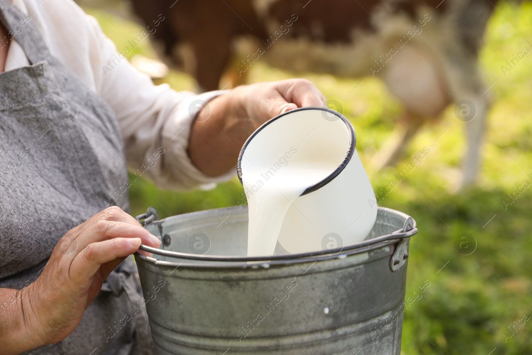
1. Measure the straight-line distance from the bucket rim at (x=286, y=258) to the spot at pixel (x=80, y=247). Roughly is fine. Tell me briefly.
Estimated: 0.22 m.
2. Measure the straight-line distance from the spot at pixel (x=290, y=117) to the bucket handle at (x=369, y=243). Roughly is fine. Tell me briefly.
Estimated: 0.22 m.
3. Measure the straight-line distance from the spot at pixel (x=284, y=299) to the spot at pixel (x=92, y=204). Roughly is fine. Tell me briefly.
Estimated: 0.35 m.
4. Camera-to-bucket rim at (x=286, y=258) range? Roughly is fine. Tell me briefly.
Around 0.75 m.
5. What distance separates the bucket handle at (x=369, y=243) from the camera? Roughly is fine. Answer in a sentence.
It's about 0.78 m away.
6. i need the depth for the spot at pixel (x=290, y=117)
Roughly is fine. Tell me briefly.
Depth: 0.93 m.
